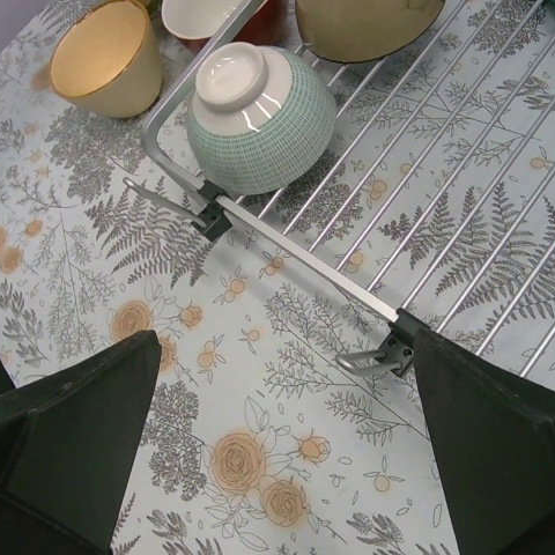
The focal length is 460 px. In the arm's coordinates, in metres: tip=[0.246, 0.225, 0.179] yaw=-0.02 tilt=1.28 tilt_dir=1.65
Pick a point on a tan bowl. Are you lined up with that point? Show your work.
Tan bowl: at (105, 63)
Going straight down, the gripper lands at: (370, 405)
Gap right in the picture ~ -0.240 m
Gap up in the picture ~ 0.345 m
Picture right, in the arm's axes = (cos(yaw), sin(yaw)) = (cos(-0.02), sin(-0.02)) = (1.000, -0.020)
Picture up, in the arm's axes = (-sin(yaw), cos(yaw)) = (0.020, 1.000)
Move = gap right * picture right + gap up * picture up = -0.240 * (1.000, -0.020) + 0.345 * (0.020, 1.000) = (-0.233, 0.350) m
Goal = tip + move = (0.246, 0.225) + (-0.233, 0.350) = (0.013, 0.575) m
Length of the move = sqrt((-0.233)**2 + 0.350**2) = 0.420 m
Lined up (within 0.02 m)? 0.420 >= 0.02, so no
